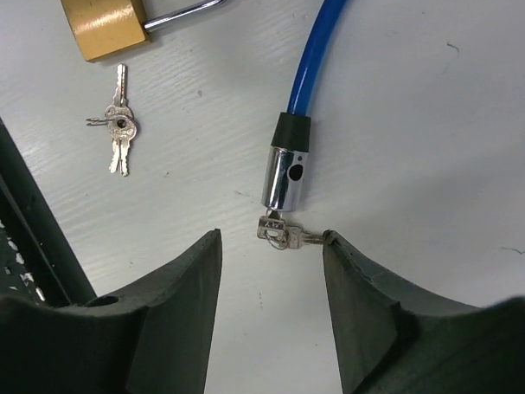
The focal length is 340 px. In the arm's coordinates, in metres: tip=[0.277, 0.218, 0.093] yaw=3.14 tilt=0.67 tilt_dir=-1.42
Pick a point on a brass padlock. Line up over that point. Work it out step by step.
Brass padlock: at (106, 19)
Where the gripper would land: (285, 201)
Offset right in the picture ≈ -0.113 m
Offset up in the picture ≈ 0.112 m
Picture right, in the arm's axes = (cos(yaw), sin(yaw)) = (cos(3.14), sin(3.14)) = (-1.000, 0.002)
Picture up, in the arm's axes = (-sin(yaw), cos(yaw)) = (-0.002, -1.000)
Move = offset right × picture right + offset up × picture up = -0.113 × (-1.000, 0.002) + 0.112 × (-0.002, -1.000) = (0.113, -0.112) m
Goal = tip + move = (0.277, 0.218) + (0.113, -0.112) = (0.390, 0.106) m
Length of the move = √(0.113² + (-0.112)²) = 0.159 m
Lined up before the move (within 0.02 m)? 0.159 ≥ 0.02, so no
